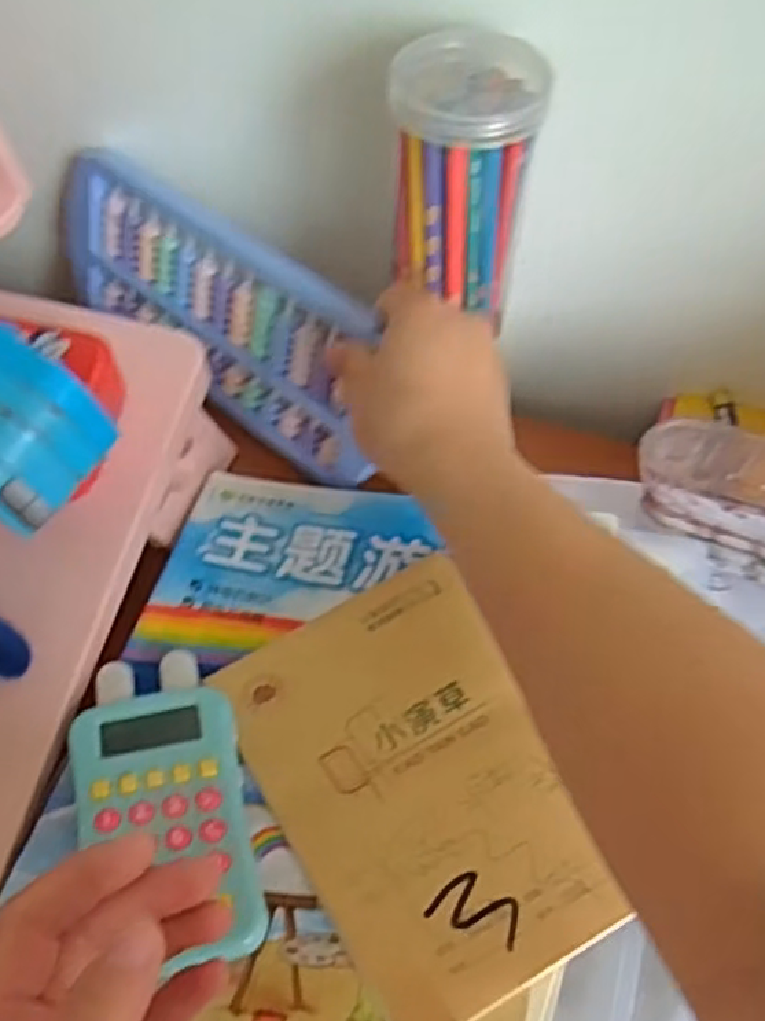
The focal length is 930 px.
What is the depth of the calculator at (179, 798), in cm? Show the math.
Edges: (117, 660), (172, 976)
Real size ≈ 13.2 cm
Size in the image = √((172 − 117)² + (976 − 660)²) = 321 px
Depth = focal length × real size / size in the image = 930 × 13.2 / 321 = 38.2 cm
